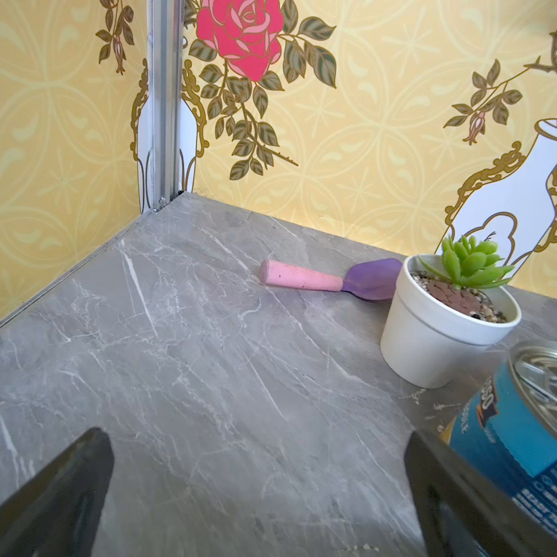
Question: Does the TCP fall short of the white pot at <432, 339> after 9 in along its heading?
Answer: no

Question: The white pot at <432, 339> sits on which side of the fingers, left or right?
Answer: right

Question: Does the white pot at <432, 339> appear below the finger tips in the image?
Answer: no

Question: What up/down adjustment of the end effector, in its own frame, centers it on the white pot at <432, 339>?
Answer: 2.9 in down

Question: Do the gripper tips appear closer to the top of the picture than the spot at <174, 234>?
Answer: no

